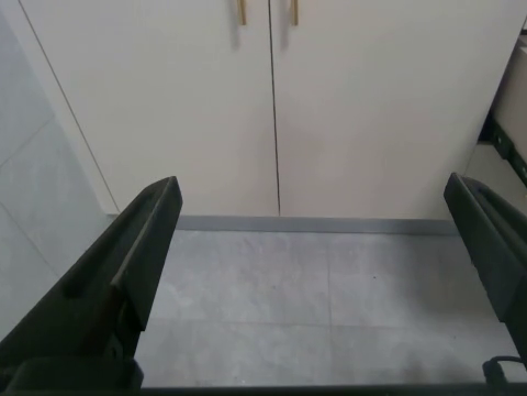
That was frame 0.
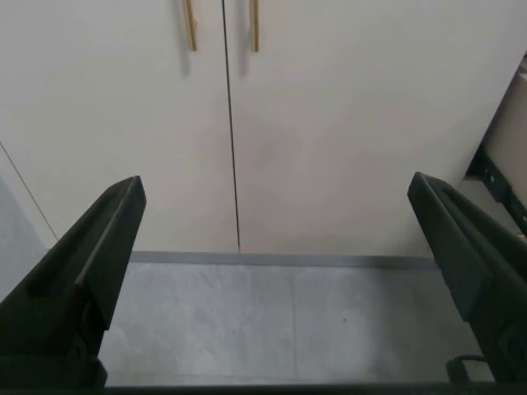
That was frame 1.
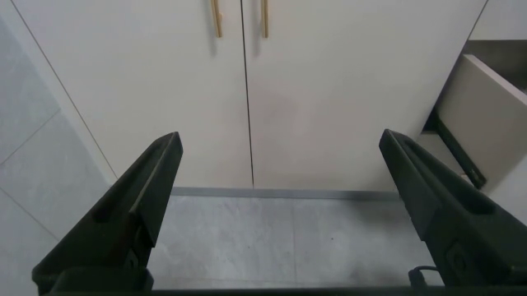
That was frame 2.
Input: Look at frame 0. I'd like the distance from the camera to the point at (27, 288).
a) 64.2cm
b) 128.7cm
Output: a) 64.2cm
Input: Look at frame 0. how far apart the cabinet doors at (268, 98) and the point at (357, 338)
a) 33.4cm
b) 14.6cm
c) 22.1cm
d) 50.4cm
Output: d) 50.4cm
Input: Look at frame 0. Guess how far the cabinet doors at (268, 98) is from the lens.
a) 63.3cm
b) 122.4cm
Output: a) 63.3cm
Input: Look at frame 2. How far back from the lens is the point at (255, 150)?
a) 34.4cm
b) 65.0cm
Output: b) 65.0cm
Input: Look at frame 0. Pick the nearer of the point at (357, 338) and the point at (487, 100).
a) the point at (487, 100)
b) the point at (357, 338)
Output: a) the point at (487, 100)
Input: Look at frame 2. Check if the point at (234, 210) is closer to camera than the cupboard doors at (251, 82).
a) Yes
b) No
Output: b) No
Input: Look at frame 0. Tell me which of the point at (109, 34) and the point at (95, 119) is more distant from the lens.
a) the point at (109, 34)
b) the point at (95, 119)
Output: b) the point at (95, 119)
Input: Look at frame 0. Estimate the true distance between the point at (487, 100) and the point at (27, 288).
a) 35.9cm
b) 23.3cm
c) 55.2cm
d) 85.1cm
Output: d) 85.1cm
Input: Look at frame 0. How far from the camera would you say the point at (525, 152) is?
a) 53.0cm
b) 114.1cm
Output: a) 53.0cm
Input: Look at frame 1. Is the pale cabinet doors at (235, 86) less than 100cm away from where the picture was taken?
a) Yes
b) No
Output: a) Yes
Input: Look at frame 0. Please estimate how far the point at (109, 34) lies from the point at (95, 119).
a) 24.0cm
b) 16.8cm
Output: b) 16.8cm
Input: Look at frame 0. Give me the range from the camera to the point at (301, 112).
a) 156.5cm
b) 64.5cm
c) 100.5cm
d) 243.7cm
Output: b) 64.5cm
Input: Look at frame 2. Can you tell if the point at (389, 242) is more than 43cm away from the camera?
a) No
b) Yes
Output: b) Yes
